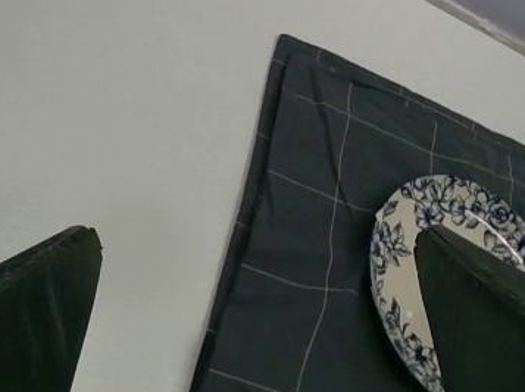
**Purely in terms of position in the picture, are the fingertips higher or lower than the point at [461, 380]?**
higher

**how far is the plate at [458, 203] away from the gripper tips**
0.431 meters

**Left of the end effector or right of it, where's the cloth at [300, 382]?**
right

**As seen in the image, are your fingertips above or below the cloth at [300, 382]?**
above

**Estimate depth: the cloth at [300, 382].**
0.410 meters

